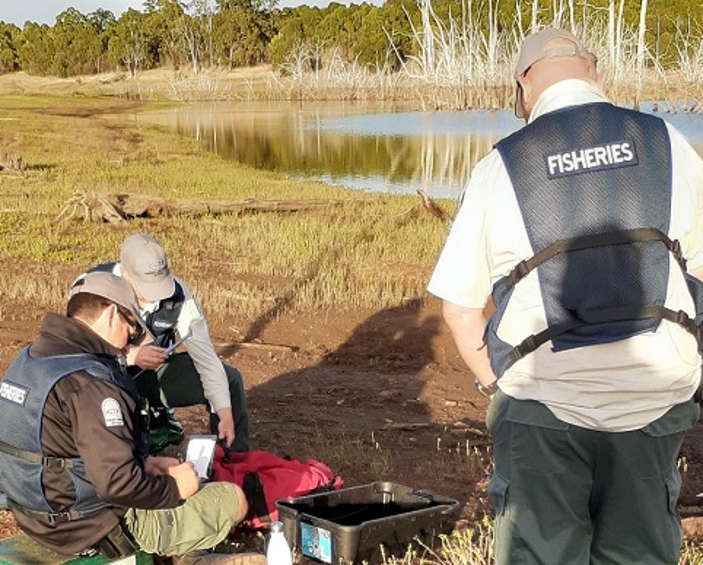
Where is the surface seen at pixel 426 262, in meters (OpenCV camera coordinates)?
(1.06, -0.29, 15.30)

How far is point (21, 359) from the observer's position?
407 centimetres

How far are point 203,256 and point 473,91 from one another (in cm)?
5139

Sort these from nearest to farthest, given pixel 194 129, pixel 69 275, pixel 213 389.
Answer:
pixel 213 389, pixel 69 275, pixel 194 129

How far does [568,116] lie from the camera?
3.01m

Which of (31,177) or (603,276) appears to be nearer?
(603,276)

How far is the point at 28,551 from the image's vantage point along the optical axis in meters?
4.12

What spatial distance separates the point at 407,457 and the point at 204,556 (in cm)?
303

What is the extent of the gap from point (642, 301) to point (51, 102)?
2529 inches

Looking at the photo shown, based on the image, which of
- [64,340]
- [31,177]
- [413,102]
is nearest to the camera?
[64,340]

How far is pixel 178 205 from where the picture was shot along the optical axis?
18.7m

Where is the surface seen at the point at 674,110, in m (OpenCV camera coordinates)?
(17.26, -9.19, 57.95)

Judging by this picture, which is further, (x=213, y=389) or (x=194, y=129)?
(x=194, y=129)

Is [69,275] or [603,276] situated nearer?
[603,276]

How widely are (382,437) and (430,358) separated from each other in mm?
3187

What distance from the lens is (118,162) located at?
29.6 meters

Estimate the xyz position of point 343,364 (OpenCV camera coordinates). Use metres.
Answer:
(-0.08, 0.83, 10.91)

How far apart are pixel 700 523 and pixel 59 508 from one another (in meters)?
2.85

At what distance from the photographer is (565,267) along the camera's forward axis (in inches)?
118

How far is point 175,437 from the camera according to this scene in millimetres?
5819

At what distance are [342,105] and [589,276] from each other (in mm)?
74256

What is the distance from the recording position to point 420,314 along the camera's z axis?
12656mm

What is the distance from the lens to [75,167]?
27547 millimetres
